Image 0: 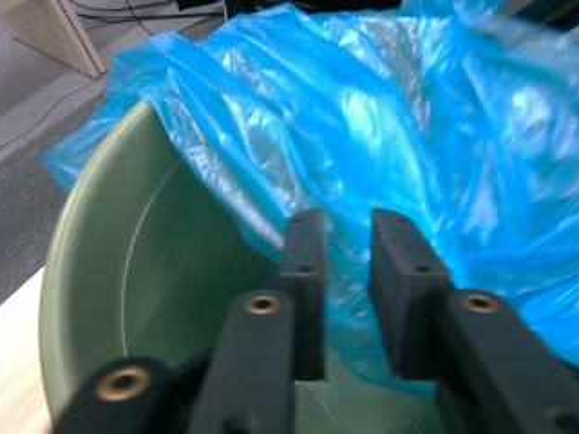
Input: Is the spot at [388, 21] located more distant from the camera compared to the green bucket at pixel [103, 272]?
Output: Yes
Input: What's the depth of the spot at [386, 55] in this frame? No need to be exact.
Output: 17 centimeters
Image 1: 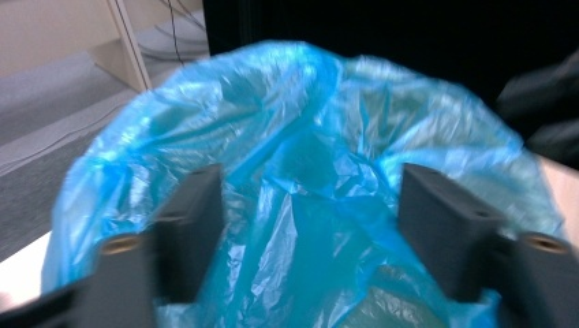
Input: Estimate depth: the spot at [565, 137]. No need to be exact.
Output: 19 centimeters
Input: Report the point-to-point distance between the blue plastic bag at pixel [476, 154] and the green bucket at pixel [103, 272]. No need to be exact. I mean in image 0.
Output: 15 centimeters
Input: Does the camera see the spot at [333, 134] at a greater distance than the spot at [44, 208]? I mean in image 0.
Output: No
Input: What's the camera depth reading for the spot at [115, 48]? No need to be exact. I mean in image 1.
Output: 148 centimeters
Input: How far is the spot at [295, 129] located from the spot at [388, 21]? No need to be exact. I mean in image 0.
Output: 7 centimeters
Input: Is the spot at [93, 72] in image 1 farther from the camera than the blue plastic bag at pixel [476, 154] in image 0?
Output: Yes
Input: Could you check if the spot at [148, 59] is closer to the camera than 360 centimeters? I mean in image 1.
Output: Yes
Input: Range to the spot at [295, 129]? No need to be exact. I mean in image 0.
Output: 15 centimeters
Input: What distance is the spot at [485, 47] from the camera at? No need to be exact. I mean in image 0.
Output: 15 centimeters
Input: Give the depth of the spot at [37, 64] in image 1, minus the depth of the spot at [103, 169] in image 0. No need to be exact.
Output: 104 centimeters
